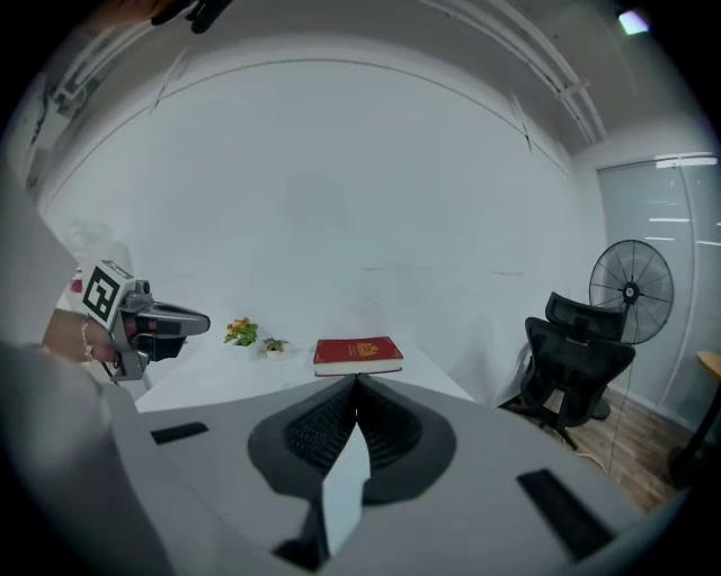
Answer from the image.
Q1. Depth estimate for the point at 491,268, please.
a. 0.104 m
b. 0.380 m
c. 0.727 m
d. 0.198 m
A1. c

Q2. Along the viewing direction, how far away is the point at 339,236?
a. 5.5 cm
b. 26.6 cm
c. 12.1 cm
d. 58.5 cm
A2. d

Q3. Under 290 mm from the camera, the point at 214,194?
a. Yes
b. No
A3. b

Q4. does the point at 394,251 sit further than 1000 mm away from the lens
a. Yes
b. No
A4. b

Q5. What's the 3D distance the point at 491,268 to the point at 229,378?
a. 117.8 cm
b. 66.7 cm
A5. a

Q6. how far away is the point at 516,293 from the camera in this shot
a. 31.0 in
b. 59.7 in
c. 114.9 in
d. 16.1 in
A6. a

